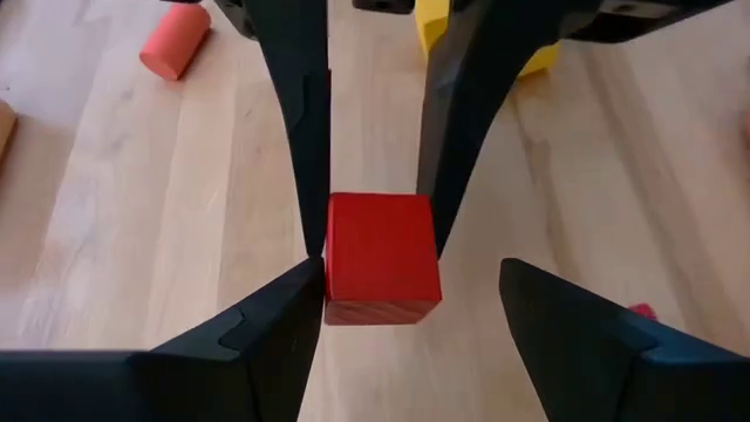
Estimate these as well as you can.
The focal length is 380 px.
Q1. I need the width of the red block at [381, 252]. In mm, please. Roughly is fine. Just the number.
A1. 29

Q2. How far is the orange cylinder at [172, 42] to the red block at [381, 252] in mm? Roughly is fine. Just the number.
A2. 282

